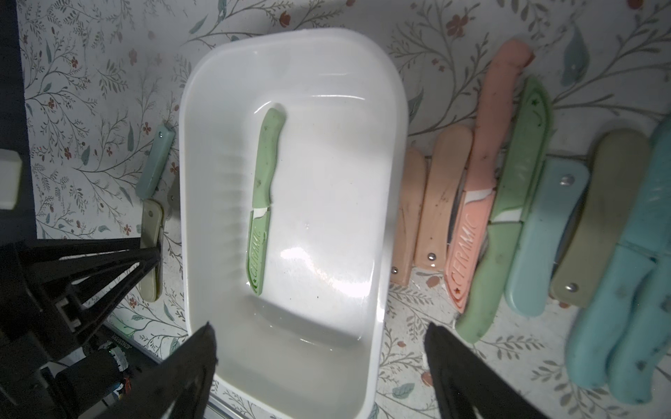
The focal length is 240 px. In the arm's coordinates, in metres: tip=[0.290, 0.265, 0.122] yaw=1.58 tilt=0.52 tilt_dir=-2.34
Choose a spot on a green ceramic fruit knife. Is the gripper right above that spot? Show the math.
Green ceramic fruit knife: at (273, 121)
Going straight down, the gripper lands at: (376, 257)
Gap right in the image: about -0.095 m
Gap up in the image: about 0.108 m
Image right, in the arm's axes = (cos(yaw), sin(yaw)) = (cos(1.58), sin(1.58)) = (-0.009, 1.000)
Image up, in the arm's axes = (-sin(yaw), cos(yaw)) = (-1.000, -0.009)
Move = gap right * image right + gap up * image up = -0.095 * (-0.009, 1.000) + 0.108 * (-1.000, -0.009) = (-0.107, -0.096) m
New position = tip + move = (0.290, 0.265) + (-0.107, -0.096) = (0.183, 0.169) m
Length of the move = sqrt((-0.107)^2 + (-0.096)^2) = 0.144 m
Lined up (within 0.02 m)? 0.144 >= 0.02, so no
